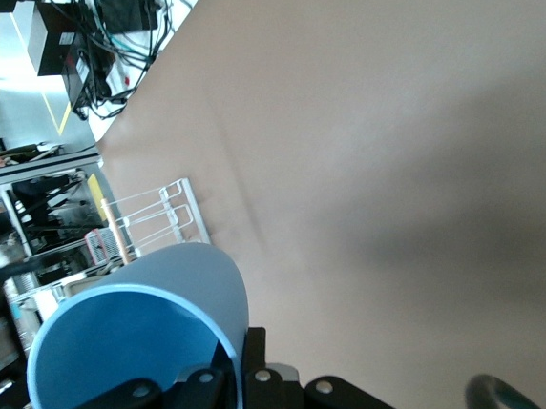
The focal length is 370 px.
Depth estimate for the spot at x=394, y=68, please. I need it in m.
~0.431 metres
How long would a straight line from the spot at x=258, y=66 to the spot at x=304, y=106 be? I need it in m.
~0.113 metres
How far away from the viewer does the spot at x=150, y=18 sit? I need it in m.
~0.747 metres
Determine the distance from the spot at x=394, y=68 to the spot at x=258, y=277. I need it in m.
~0.479 metres
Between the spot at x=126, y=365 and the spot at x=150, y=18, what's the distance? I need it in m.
~0.745 metres
